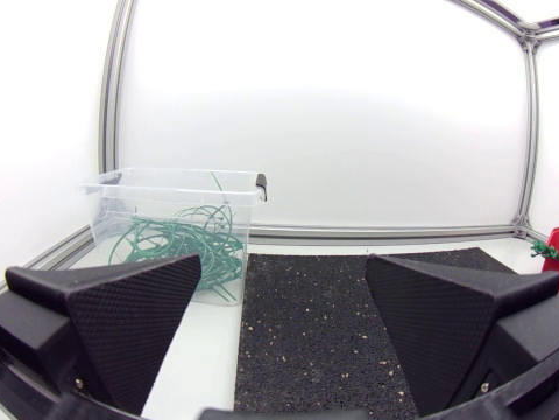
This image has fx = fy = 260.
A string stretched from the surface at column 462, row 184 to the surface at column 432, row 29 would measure 18.3 in.
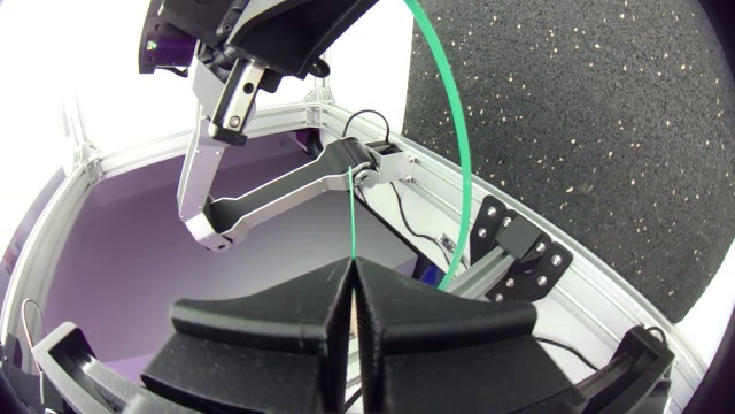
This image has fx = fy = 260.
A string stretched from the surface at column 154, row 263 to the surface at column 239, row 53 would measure 72.7 in.
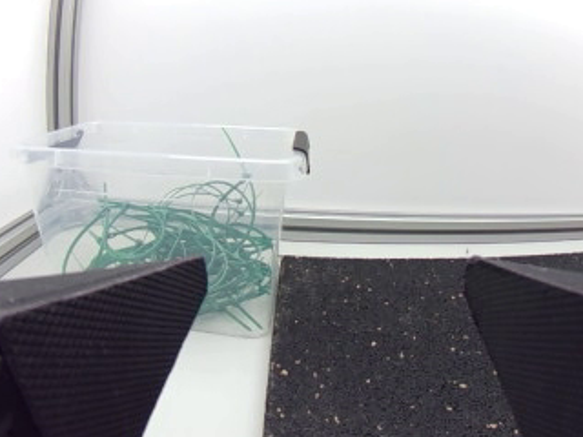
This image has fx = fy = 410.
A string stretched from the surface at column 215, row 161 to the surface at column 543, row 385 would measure 10.5 in.
